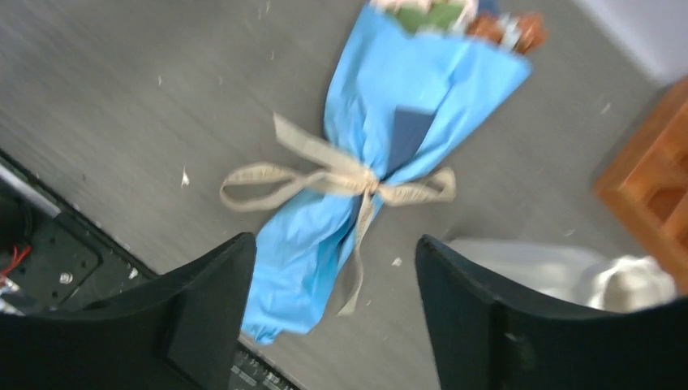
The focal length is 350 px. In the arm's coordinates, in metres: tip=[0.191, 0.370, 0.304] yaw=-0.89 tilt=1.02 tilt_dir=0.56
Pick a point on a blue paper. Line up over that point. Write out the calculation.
Blue paper: at (450, 76)
Where the gripper would land: (293, 245)
Error right in the picture ≈ 0.177 m
Error up in the picture ≈ 0.194 m
Picture right, in the arm's axes = (cos(yaw), sin(yaw)) = (cos(-0.89), sin(-0.89)) = (0.629, -0.777)
Picture up, in the arm's axes = (-sin(yaw), cos(yaw)) = (0.777, 0.629)
Move = error right × picture right + error up × picture up = 0.177 × (0.629, -0.777) + 0.194 × (0.777, 0.629) = (0.262, -0.016) m
Target = tip + move = (0.191, 0.370) + (0.262, -0.016) = (0.453, 0.354) m
Distance to move = √(0.262² + (-0.016)²) = 0.262 m
Lined up before the move (within 0.02 m)? 0.262 ≥ 0.02, so no
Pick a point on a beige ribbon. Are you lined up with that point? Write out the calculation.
Beige ribbon: at (347, 179)
Where the gripper would land: (293, 245)
Error right in the picture ≈ 0.055 m
Error up in the picture ≈ 0.070 m
Picture right, in the arm's axes = (cos(yaw), sin(yaw)) = (cos(-0.89), sin(-0.89)) = (0.629, -0.777)
Picture up, in the arm's axes = (-sin(yaw), cos(yaw)) = (0.777, 0.629)
Move = error right × picture right + error up × picture up = 0.055 × (0.629, -0.777) + 0.070 × (0.777, 0.629) = (0.089, 0.001) m
Target = tip + move = (0.191, 0.370) + (0.089, 0.001) = (0.280, 0.371) m
Distance to move = √(0.089² + 0.001²) = 0.089 m
Lined up (within 0.02 m)? 0.089 ≥ 0.02, so no
